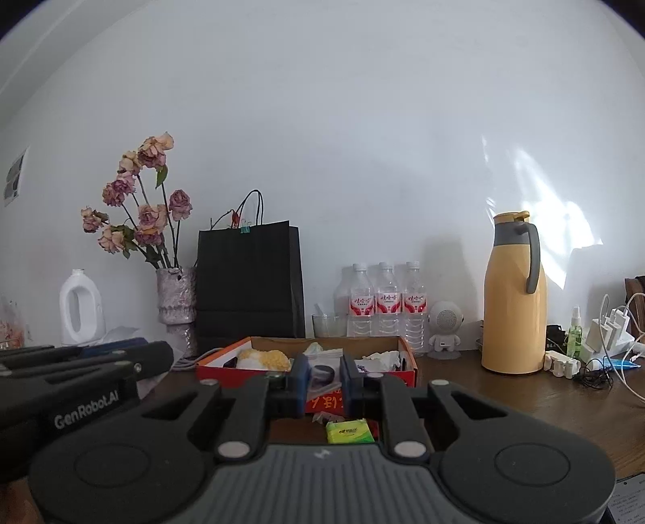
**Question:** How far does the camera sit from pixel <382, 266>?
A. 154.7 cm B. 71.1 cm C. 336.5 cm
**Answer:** B

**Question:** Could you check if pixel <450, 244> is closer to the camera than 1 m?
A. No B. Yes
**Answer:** B

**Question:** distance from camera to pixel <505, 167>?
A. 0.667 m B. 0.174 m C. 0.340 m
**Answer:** A

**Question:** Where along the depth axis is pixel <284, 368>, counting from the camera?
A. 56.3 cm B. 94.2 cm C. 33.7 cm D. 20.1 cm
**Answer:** A

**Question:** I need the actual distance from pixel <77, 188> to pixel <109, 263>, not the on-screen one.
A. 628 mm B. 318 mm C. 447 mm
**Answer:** C

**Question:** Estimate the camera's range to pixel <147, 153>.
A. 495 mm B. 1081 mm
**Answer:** A

